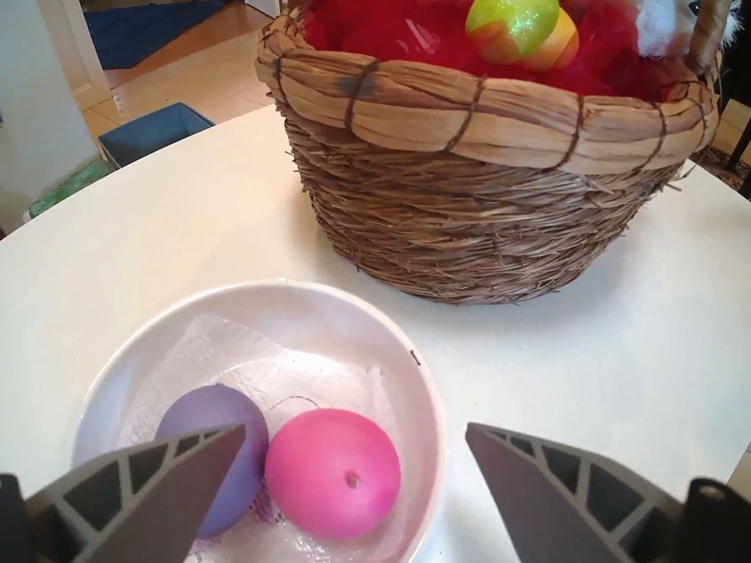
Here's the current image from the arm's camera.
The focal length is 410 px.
- Which arrow key, right or left, moves a cursor on this image from the orange egg located at (557, 50) toward the purple egg located at (215, 405)?
a) left
b) right
- a) left
- If we keep only the pixel columns to the right of the orange egg located at (557, 50)'s center, is the purple egg located at (215, 405)'s center kept?
a) no
b) yes
- a) no
